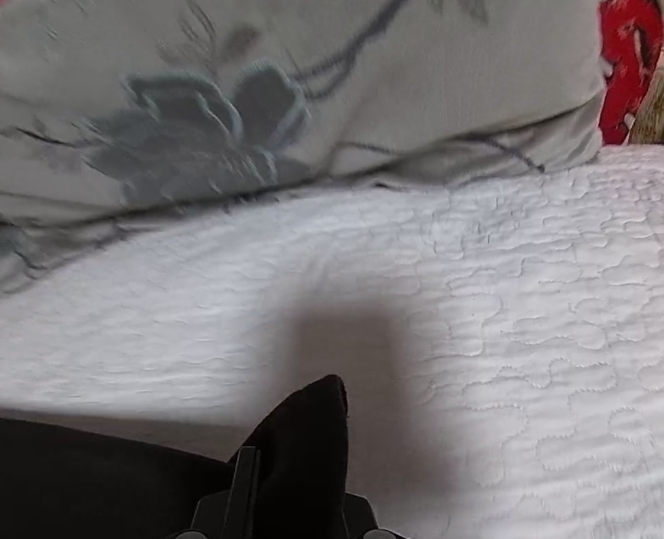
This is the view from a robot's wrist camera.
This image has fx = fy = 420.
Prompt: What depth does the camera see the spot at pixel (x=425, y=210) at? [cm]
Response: 28.2 cm

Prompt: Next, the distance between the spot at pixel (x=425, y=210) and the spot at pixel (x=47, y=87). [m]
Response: 0.268 m

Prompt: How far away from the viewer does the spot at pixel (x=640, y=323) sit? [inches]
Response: 7.5 in

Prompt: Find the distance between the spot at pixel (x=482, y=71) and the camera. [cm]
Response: 21.4 cm

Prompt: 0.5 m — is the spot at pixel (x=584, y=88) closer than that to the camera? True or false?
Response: True

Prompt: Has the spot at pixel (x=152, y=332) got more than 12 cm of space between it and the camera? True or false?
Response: True

